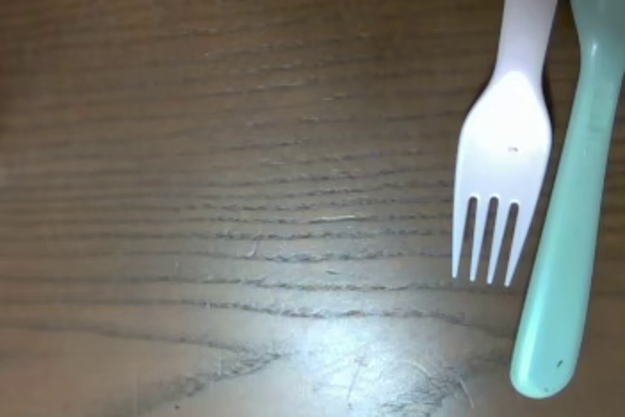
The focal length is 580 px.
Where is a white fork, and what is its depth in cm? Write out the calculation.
Position in the image: (508, 130)
Edges: (468, 119), (550, 131)
Apparent size = sqrt((550 - 468)^2 + (131 - 119)^2) = 83 px
Actual size ≈ 2.3 cm
Distance from the camera = focal length * actual size / apparent size = 580 * 2.3 / 83 = 16.1 cm
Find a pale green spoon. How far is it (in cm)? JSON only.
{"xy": [622, 0], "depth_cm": 14.5}
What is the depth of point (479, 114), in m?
0.16
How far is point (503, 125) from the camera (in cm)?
15.8
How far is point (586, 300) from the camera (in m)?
0.18
